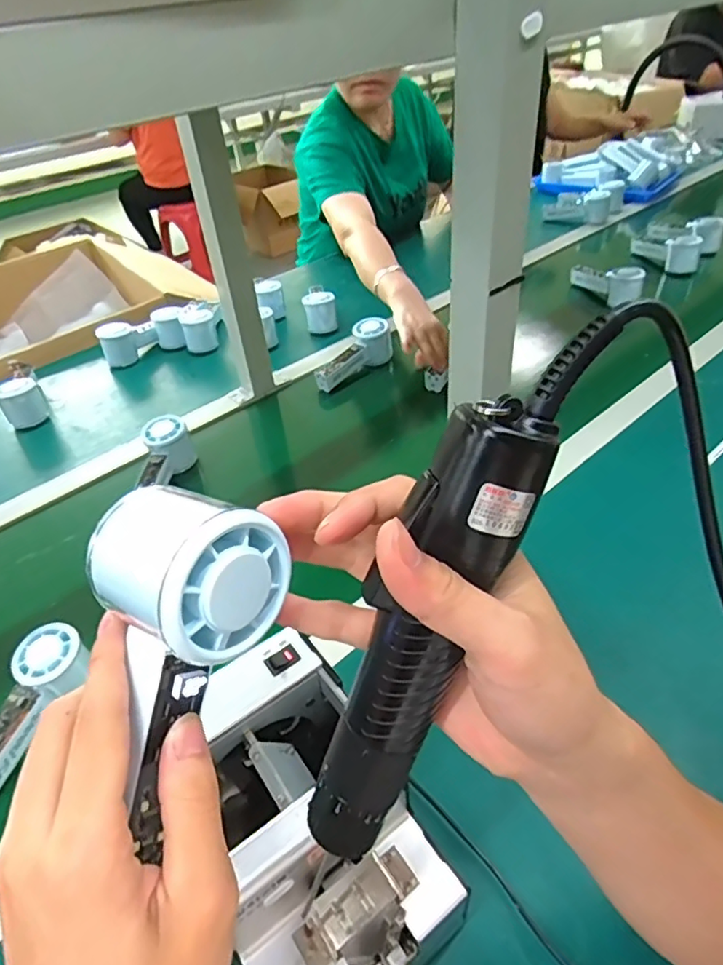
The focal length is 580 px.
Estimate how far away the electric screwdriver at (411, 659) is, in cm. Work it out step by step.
Edges: (520, 402), (314, 840)
Real size parallel to the image plane ≈ 18.3 cm
Size in the image = √((520 − 314)² + (840 − 402)²) = 484 px
Distance = focal length × real size ÷ size in the image = 580 × 18.3 ÷ 484 = 21.9 cm
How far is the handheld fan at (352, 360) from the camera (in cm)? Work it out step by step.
Edges: (314, 373), (391, 333)
Real size parallel to the image plane ≈ 13.7 cm
Size in the image = √((391 − 314)² + (373 − 333)²) = 87 px
Distance = focal length × real size ÷ size in the image = 580 × 13.7 ÷ 87 = 91.3 cm
